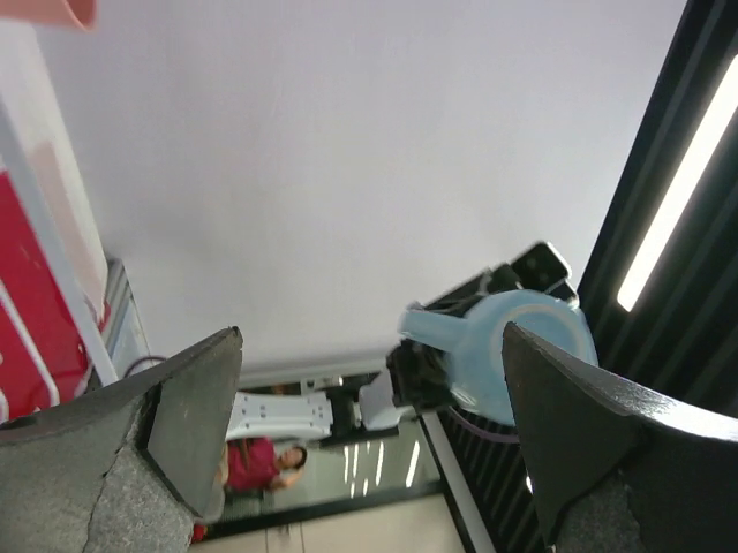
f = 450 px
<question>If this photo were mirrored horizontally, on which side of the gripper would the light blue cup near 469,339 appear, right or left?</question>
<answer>Left</answer>
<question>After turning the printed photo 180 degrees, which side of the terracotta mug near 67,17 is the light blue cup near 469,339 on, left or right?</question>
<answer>Left</answer>
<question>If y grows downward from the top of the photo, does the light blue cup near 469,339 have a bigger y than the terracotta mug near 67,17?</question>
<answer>Yes</answer>
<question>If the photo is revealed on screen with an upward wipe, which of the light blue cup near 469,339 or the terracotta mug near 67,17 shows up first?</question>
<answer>The light blue cup</answer>
